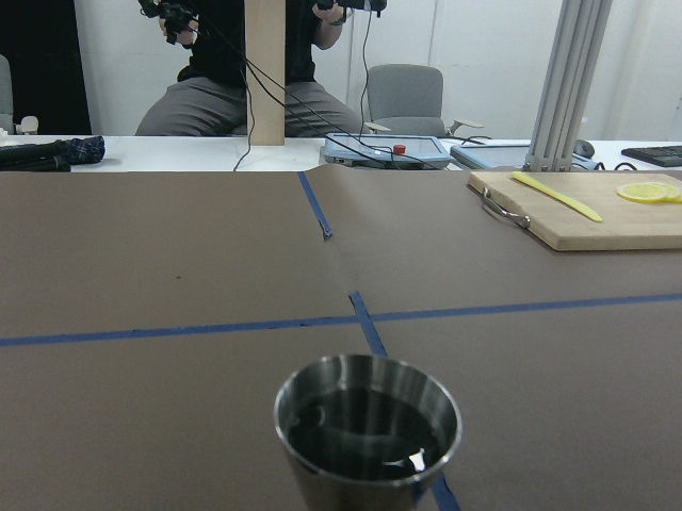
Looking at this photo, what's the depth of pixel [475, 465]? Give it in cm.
It's roughly 26.0 centimeters from the lens.
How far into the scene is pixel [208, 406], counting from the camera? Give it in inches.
Estimated at 11.4 inches.
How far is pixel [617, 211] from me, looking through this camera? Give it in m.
It's roughly 0.589 meters from the lens.
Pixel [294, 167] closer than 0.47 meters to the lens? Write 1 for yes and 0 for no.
0
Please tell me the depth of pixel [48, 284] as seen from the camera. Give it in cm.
Estimated at 40.5 centimeters.
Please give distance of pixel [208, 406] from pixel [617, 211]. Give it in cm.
Somewhere around 52.4 centimeters.
